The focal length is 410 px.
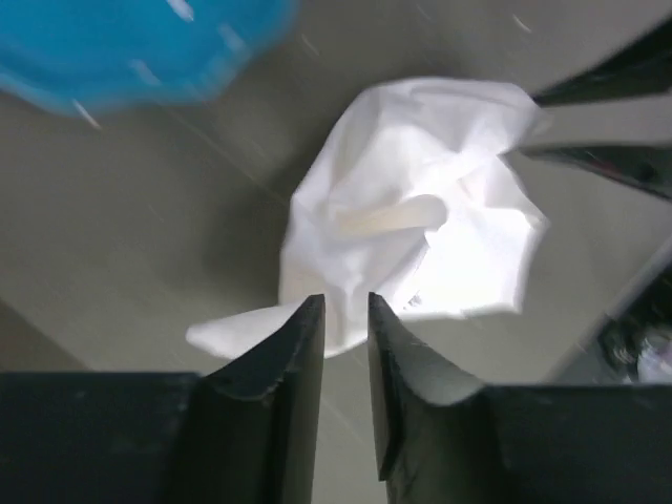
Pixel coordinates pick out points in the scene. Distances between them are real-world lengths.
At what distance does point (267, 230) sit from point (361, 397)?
0.479ft

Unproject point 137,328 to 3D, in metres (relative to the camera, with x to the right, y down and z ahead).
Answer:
(-0.107, 0.039, 0.213)

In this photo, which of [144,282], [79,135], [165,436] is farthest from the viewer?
[144,282]

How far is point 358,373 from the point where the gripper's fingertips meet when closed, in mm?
156

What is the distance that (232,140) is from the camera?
21.2 centimetres

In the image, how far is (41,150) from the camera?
176 mm

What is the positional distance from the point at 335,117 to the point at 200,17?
0.278ft

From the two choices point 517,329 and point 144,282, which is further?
point 517,329

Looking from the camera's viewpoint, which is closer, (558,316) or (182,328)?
(182,328)

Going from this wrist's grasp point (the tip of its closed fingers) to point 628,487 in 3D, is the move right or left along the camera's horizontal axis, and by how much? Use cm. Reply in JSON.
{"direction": "right", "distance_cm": 1.9}

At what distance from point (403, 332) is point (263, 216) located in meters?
0.144

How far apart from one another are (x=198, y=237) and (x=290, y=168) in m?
0.063

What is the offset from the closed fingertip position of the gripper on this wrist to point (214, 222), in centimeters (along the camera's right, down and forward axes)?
(-6.8, -3.5, 6.9)

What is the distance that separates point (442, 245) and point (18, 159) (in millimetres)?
242

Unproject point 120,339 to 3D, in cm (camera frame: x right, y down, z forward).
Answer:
(-11.5, 4.5, 21.1)

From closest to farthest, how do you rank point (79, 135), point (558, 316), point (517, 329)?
point (79, 135), point (517, 329), point (558, 316)

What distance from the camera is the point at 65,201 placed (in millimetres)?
185

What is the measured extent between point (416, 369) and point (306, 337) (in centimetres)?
3.2

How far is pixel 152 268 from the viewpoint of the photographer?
210 millimetres

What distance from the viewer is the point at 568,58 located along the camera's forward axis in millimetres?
311

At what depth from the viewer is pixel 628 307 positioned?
0.435 metres

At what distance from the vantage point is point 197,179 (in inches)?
8.24

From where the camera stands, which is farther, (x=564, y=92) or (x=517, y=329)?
(x=517, y=329)

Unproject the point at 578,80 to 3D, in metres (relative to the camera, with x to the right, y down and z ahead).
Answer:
(0.108, -0.078, 0.184)

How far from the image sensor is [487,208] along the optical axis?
29.7cm

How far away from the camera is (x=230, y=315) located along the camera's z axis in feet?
0.772

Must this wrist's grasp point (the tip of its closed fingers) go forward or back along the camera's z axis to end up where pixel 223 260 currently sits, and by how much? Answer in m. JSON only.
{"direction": "forward", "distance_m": 0.076}
